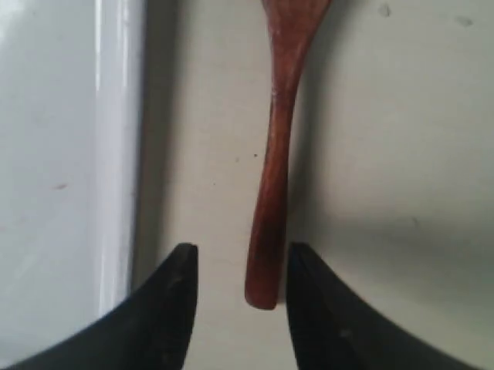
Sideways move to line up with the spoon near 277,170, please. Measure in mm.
Right by 13 mm.
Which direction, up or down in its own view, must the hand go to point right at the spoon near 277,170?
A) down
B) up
B
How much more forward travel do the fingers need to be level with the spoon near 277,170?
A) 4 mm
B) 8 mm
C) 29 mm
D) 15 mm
C
